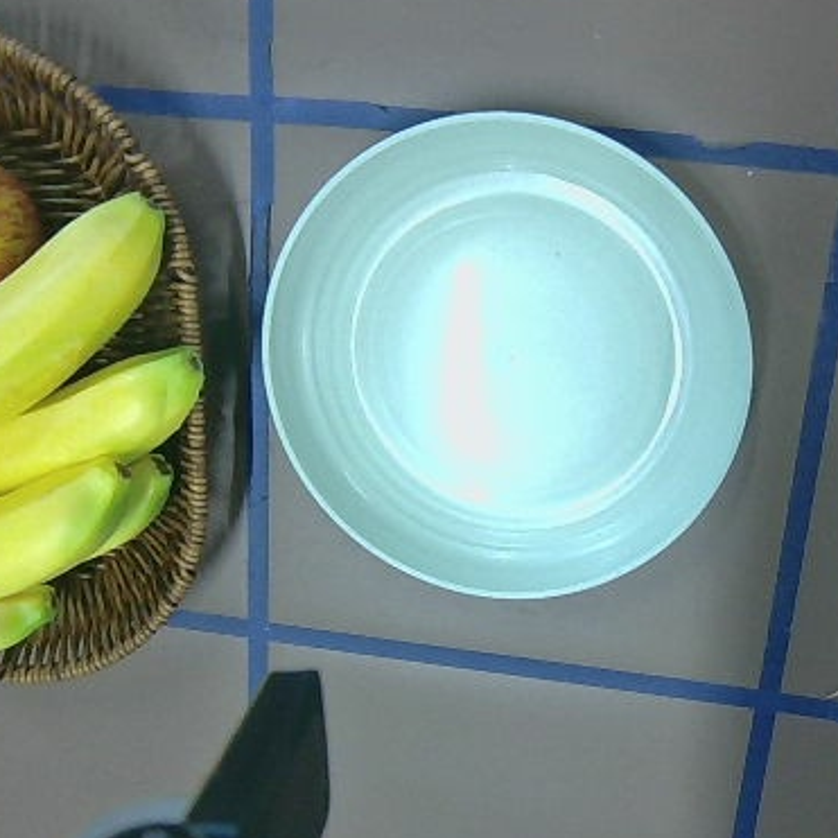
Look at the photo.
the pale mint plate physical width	19.5 centimeters
